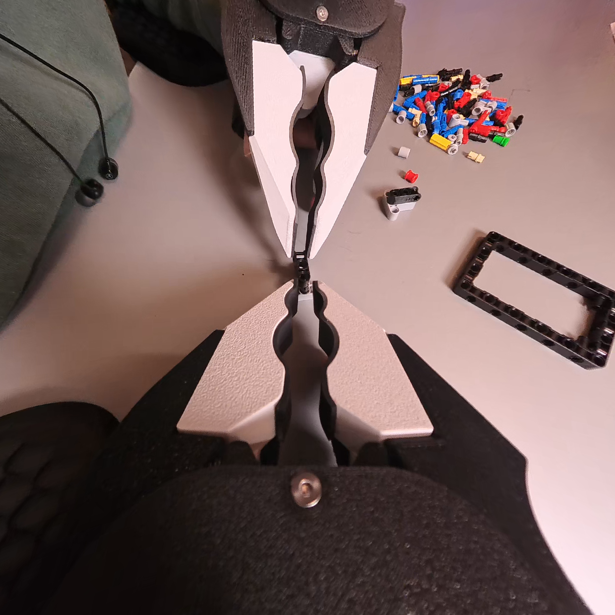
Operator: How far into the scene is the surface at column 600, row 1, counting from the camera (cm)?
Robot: approximately 31.9 cm
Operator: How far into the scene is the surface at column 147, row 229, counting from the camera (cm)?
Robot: approximately 19.8 cm
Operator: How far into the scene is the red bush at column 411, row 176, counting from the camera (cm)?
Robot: approximately 20.7 cm
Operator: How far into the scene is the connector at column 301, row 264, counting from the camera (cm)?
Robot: approximately 15.8 cm
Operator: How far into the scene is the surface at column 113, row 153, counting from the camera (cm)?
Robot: approximately 23.0 cm
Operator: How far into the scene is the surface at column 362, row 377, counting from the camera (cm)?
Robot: approximately 7.8 cm
